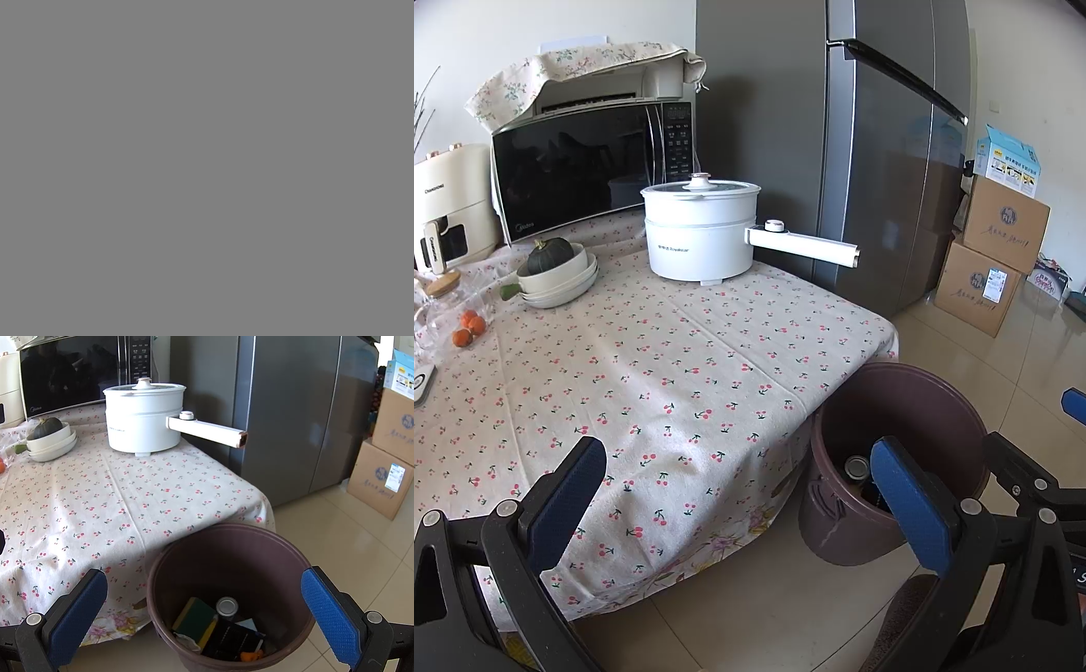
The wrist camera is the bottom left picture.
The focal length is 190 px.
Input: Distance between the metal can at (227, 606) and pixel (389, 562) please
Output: That's roughly 68.3 cm.
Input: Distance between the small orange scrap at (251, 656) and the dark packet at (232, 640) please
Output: That's roughly 5.5 cm.
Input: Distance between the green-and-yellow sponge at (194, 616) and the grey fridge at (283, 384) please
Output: That's roughly 66.9 cm.
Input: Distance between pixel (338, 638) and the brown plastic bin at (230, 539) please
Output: That's roughly 35.2 cm.
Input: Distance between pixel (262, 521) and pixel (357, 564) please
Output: That's roughly 49.2 cm.
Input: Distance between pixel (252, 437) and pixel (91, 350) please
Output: That's roughly 59.4 cm.
